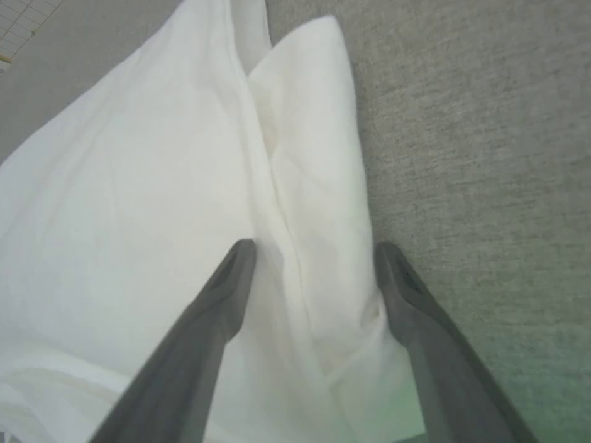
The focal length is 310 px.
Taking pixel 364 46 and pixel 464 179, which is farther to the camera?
pixel 364 46

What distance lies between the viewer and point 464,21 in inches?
3.53

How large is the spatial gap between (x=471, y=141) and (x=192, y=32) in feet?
0.39

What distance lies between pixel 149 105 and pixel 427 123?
0.12 m

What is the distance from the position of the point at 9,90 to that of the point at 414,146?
416 mm

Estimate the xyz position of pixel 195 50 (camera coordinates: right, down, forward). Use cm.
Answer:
(-4.2, -7.2, 12.9)

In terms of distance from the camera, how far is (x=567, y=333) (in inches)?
2.79

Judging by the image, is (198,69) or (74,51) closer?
(198,69)

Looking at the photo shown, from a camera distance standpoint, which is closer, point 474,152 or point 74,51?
point 474,152

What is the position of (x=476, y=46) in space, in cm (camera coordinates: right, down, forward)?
(5.3, -5.1, 8.7)

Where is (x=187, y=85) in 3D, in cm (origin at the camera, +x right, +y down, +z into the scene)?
(-4.5, -5.7, 13.0)

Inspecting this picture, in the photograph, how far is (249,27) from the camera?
12.3 centimetres

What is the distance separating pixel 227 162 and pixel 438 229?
0.08 metres

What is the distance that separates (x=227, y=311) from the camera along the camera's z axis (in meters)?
0.08

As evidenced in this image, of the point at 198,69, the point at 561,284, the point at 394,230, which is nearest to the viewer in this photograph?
the point at 561,284

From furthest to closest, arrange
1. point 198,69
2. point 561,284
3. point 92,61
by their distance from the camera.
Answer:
point 92,61, point 198,69, point 561,284

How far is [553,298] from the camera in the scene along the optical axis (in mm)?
73

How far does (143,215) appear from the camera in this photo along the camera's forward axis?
13.8 centimetres

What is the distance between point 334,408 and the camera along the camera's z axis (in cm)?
9.5

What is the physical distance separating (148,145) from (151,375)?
0.11 metres

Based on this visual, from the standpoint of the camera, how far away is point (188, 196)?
0.13 m

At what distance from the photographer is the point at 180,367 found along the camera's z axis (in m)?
0.06

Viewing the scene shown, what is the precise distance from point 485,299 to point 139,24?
0.708 ft
